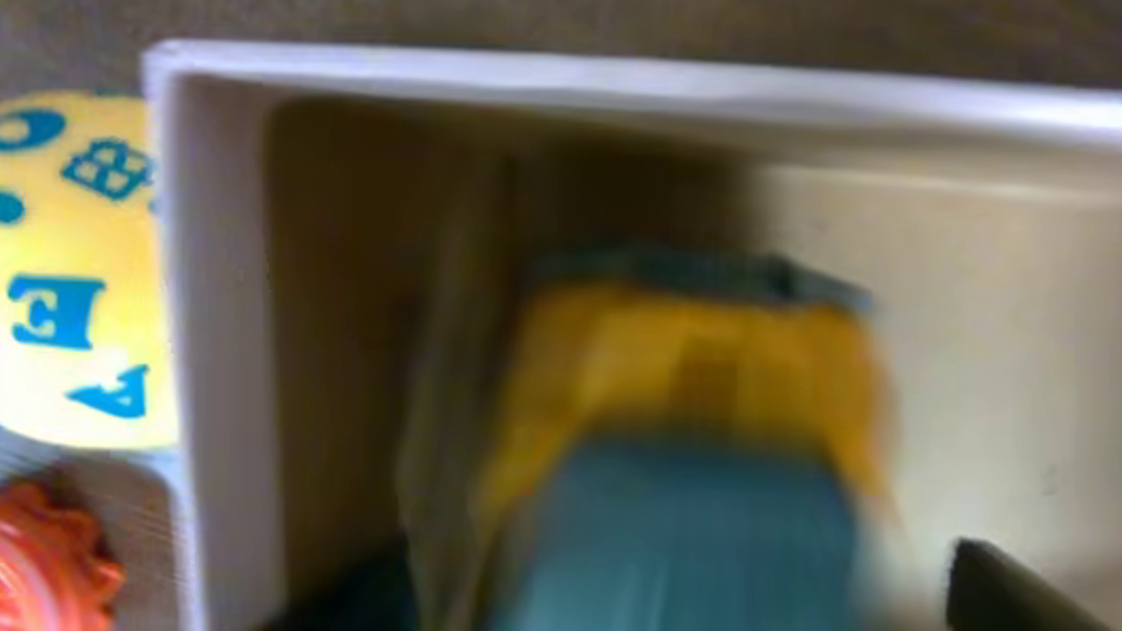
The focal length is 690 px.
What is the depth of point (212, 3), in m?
0.15
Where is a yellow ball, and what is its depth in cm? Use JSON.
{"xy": [83, 390], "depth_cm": 11.1}
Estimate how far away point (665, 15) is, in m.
0.15
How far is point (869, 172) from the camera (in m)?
0.15
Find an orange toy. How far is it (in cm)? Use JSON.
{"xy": [56, 585], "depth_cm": 16.9}
